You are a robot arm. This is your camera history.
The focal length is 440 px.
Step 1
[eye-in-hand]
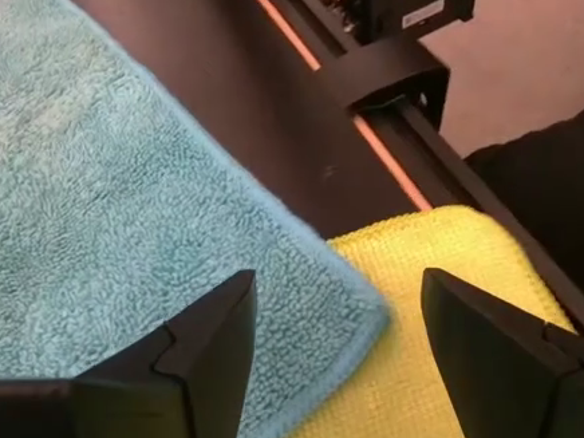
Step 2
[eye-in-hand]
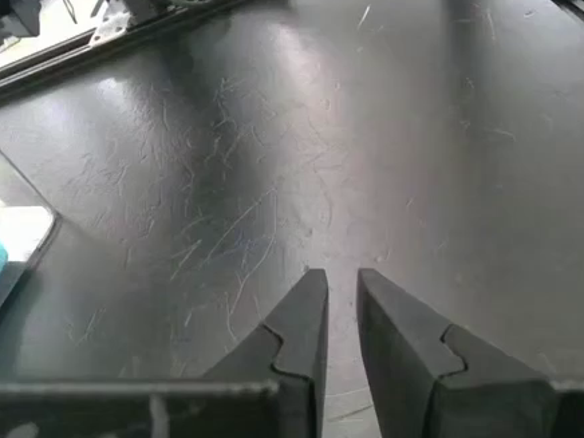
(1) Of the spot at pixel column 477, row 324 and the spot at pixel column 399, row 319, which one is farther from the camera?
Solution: the spot at pixel column 477, row 324
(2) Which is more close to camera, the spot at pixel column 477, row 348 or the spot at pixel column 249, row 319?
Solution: the spot at pixel column 477, row 348
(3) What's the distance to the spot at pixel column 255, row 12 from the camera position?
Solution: 50 centimetres
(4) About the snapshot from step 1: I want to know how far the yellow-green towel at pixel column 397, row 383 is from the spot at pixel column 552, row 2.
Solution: 158 centimetres
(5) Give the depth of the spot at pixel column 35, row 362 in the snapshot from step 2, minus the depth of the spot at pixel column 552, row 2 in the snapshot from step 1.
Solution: -102 centimetres
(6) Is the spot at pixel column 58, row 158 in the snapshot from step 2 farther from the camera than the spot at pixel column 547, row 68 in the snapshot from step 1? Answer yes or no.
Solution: no
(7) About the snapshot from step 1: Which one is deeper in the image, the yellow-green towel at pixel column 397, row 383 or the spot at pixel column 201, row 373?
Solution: the yellow-green towel at pixel column 397, row 383
